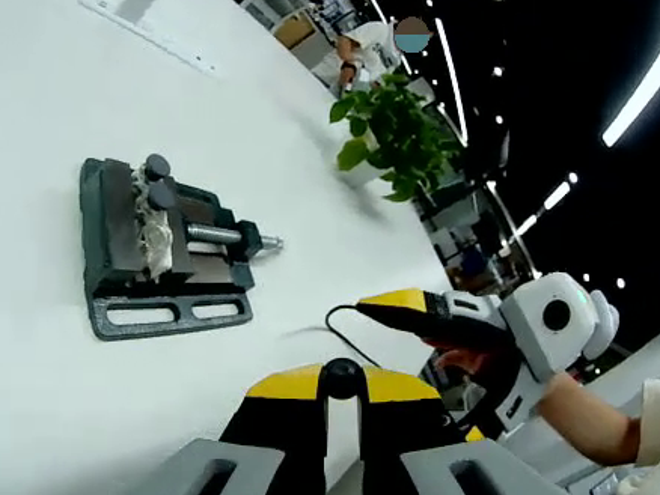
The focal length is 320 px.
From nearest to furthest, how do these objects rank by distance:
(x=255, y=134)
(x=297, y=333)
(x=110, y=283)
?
(x=110, y=283) → (x=297, y=333) → (x=255, y=134)

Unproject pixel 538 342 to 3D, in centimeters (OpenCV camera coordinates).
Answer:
(15.2, 7.2, 19.1)

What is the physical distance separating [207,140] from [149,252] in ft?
0.764

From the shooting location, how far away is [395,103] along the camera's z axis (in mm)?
716

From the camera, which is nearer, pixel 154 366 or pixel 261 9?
pixel 154 366

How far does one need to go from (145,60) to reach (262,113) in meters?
0.282

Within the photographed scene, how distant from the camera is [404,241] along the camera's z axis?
1186mm

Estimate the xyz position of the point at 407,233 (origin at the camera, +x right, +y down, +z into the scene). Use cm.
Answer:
(32.5, -5.6, 130.9)

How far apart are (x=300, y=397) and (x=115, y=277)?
0.433ft

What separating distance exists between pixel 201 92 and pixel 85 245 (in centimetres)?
32.0

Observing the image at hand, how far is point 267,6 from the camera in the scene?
2545 mm

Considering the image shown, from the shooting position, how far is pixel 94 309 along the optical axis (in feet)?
0.501

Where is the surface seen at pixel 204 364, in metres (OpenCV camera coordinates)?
(-0.095, 0.090, 0.217)

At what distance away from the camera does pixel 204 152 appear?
342 mm

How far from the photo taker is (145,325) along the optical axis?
18.4 centimetres

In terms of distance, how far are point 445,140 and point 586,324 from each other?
70.3 cm

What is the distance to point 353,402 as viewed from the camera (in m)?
0.366

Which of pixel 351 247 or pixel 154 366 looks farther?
pixel 351 247

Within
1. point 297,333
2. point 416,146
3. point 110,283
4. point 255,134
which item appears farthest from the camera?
point 416,146

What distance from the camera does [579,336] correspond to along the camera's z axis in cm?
16.5

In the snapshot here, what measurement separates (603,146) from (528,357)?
449.4 centimetres

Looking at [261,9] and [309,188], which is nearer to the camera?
[309,188]

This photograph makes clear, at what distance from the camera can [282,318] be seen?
1.096 feet
